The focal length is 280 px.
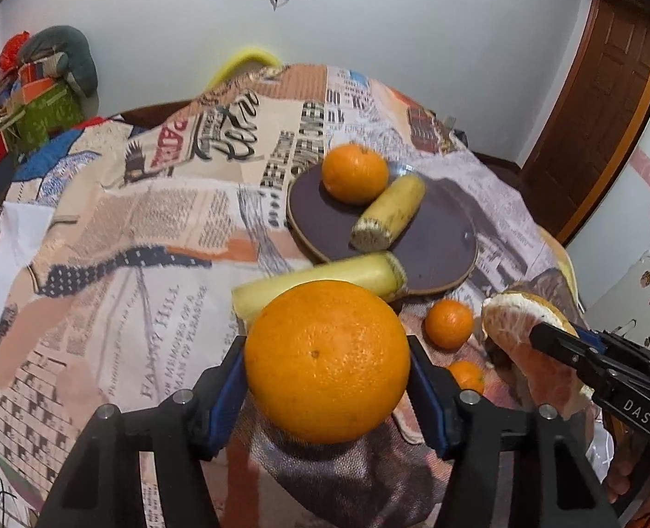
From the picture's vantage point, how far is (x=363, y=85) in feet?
1.929

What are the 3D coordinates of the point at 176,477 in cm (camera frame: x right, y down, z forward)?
(-3.3, 4.7, 4.3)

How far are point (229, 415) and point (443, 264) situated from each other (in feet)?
0.735

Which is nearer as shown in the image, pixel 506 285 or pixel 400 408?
pixel 400 408

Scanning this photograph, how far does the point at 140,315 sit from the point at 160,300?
0.018 metres

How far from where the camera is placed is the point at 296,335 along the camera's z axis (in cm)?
8.9

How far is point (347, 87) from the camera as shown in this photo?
0.558 metres

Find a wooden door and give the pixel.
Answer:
(604, 110)

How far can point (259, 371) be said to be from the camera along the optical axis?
8.9 cm

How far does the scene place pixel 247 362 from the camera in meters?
0.096

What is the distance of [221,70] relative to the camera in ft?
3.621

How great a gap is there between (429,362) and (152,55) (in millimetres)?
1631

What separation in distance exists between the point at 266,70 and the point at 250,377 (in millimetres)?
682

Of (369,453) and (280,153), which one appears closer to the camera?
(369,453)

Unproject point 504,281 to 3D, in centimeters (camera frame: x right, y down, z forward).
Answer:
(18.4, 1.7, 24.9)

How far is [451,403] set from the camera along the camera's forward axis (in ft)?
0.234

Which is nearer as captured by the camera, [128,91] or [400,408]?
[400,408]

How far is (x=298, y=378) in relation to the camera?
0.083 m
